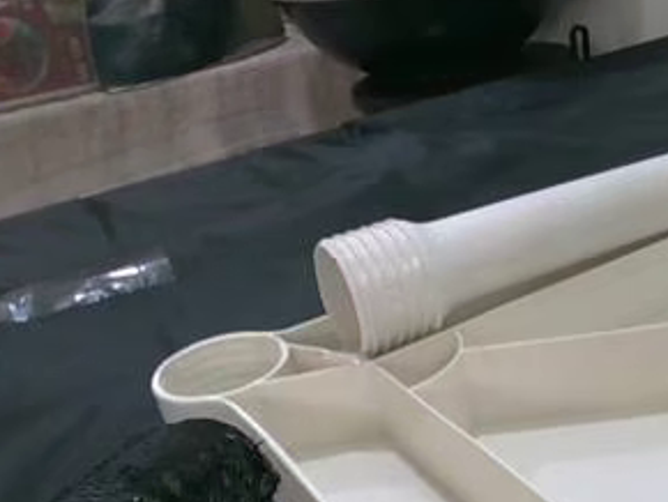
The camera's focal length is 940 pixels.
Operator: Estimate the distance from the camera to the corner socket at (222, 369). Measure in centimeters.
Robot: 37.4
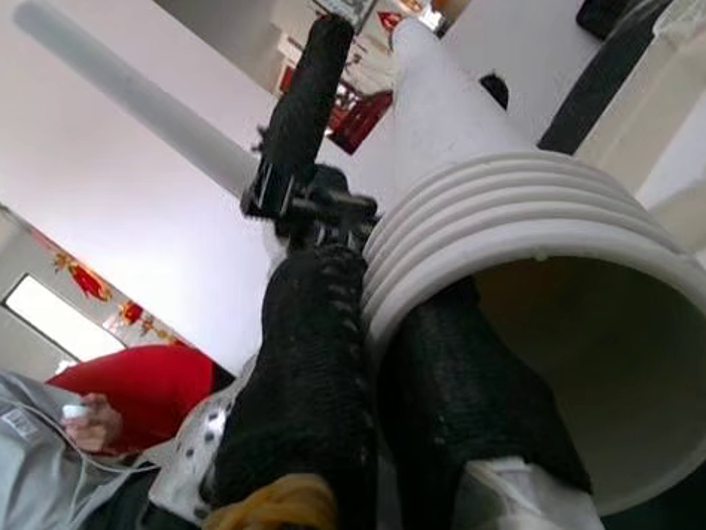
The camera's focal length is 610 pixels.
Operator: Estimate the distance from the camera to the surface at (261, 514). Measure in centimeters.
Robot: 6.7
